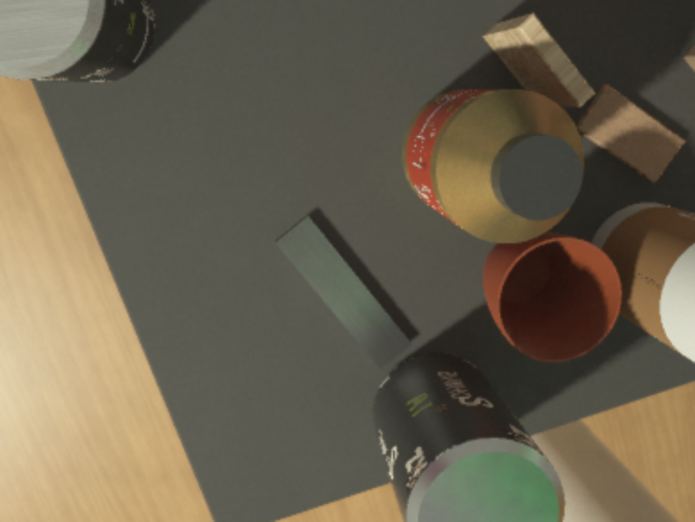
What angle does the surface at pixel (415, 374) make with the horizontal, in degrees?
90
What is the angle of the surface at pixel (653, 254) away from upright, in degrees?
0
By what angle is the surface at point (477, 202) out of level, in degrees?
56
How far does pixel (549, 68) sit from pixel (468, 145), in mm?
66
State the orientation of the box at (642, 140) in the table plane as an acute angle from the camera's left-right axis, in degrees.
32
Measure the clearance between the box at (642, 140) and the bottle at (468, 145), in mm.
27
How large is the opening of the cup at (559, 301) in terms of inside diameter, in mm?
54
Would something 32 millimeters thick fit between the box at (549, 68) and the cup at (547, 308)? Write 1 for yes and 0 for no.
1
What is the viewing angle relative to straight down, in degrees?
12
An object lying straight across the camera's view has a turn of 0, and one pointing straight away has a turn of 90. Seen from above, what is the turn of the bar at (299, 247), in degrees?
52
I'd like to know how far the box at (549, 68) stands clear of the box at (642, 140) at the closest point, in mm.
20
